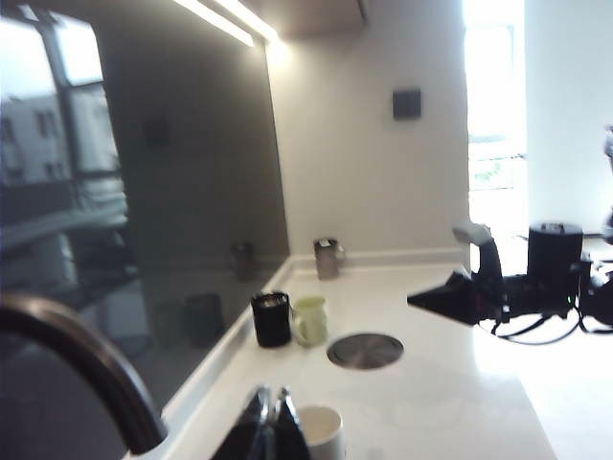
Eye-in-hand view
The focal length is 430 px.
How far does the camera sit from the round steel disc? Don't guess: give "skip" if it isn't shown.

93.6 cm

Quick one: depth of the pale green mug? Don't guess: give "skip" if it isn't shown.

96.8 cm

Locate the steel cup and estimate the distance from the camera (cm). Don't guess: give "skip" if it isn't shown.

x=326, y=257, 140.7 cm

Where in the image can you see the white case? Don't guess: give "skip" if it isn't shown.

skip

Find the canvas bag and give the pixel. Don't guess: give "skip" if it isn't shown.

skip

